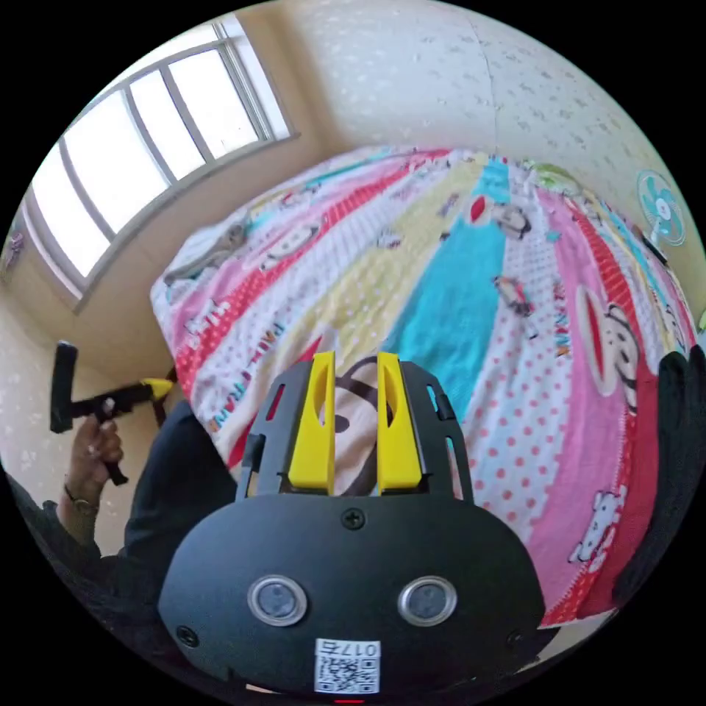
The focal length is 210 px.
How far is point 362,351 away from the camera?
0.316m

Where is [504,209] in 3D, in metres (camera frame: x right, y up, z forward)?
(0.493, 0.487, 0.451)

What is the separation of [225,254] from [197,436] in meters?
0.658

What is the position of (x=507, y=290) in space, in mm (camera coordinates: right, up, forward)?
(293, 132, 313)

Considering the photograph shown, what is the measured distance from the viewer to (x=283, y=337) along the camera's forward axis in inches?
13.91

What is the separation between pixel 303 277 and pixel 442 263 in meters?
0.303

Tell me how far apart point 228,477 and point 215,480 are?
0.101 ft

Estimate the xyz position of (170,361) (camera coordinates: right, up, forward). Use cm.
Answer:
(-171.7, -1.4, 150.2)

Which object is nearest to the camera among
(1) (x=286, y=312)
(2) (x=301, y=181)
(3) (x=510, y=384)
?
(3) (x=510, y=384)

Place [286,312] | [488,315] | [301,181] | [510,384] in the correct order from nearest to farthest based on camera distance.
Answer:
1. [510,384]
2. [488,315]
3. [286,312]
4. [301,181]

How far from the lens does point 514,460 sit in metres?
0.184

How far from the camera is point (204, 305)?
474 millimetres

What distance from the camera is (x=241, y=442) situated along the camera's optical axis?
0.909 feet

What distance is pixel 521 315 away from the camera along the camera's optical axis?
0.282m

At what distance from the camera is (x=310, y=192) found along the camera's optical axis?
80.1 cm

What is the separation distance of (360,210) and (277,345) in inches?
20.73

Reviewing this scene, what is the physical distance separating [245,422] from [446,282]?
1.381 ft

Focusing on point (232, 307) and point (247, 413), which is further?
point (232, 307)

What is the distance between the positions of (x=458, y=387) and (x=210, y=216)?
1.961 meters

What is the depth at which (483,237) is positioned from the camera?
399 millimetres

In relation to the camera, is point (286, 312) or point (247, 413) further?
point (286, 312)

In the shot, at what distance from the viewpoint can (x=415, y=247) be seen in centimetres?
41.5
